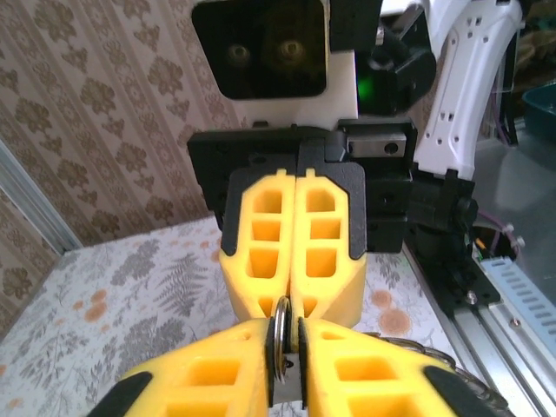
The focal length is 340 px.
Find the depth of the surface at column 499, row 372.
35.5cm
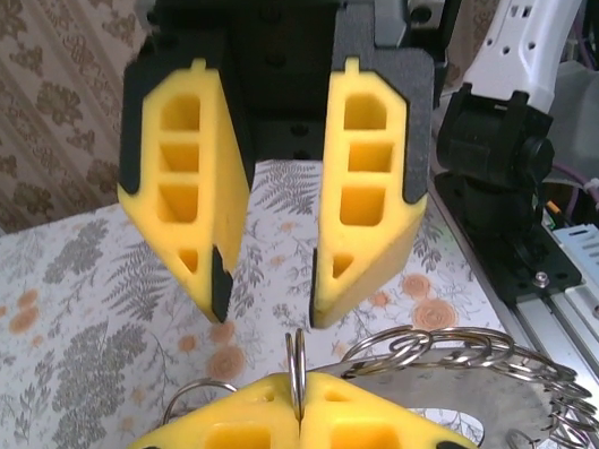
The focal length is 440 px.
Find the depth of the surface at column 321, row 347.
41.0cm
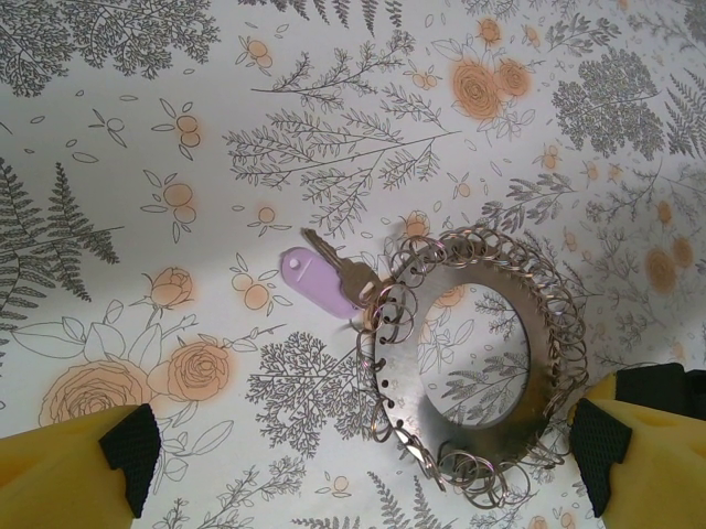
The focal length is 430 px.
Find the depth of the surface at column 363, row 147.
25.3cm
